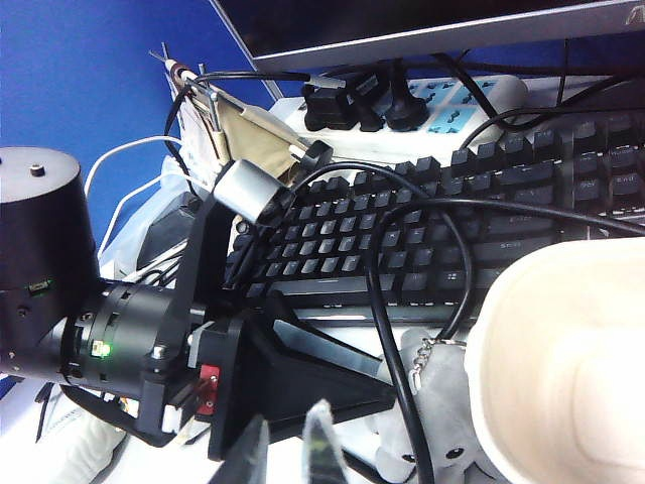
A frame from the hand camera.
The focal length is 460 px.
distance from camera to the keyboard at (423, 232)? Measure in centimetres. Estimated at 31.7 cm.
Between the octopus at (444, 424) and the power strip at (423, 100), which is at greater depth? The power strip is farther.
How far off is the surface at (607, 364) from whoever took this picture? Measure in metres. 0.218 m.
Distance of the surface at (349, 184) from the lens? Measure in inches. Somewhere near 16.0 in.
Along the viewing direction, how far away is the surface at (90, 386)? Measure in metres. Close to 0.225 m.
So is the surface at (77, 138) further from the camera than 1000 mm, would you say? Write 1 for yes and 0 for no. 0
